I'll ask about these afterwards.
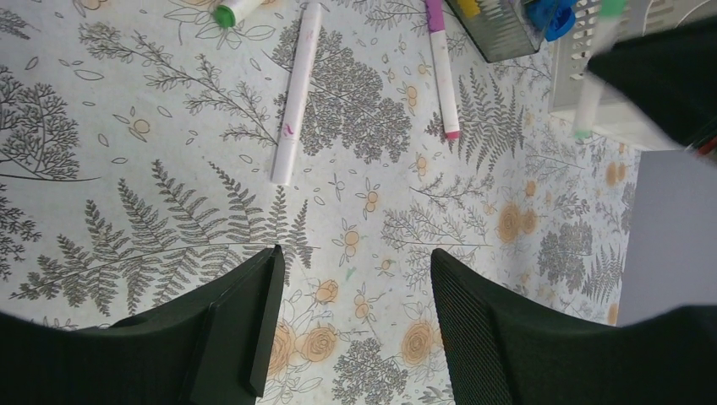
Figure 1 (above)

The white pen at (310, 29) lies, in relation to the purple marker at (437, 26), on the left side of it in the image.
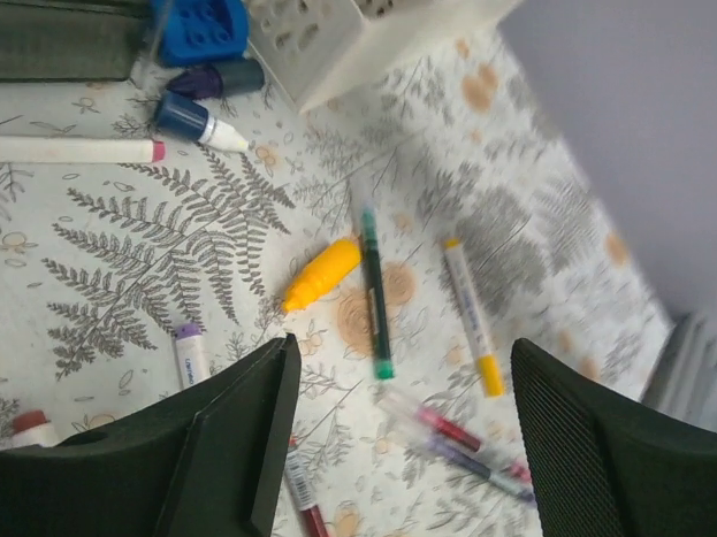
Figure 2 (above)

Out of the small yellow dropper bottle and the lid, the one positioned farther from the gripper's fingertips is the lid.
